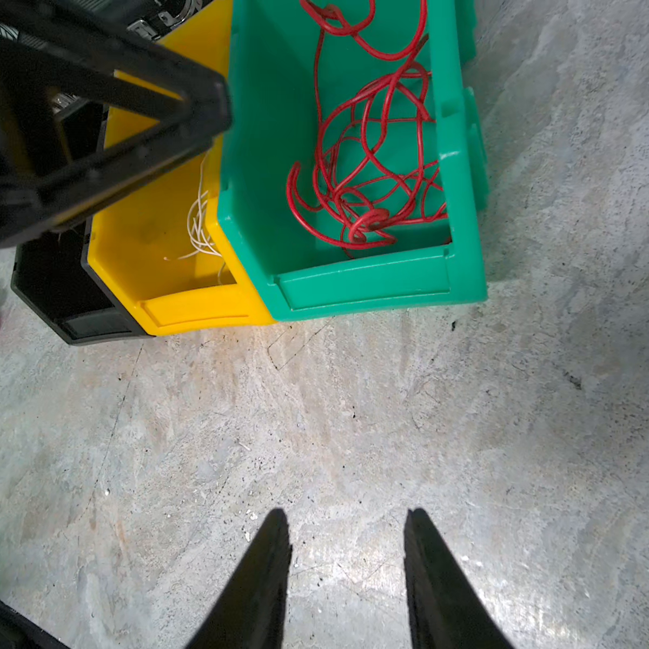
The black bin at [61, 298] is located 33.5 cm from the end effector's fingertips.
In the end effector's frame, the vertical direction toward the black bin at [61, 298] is down.
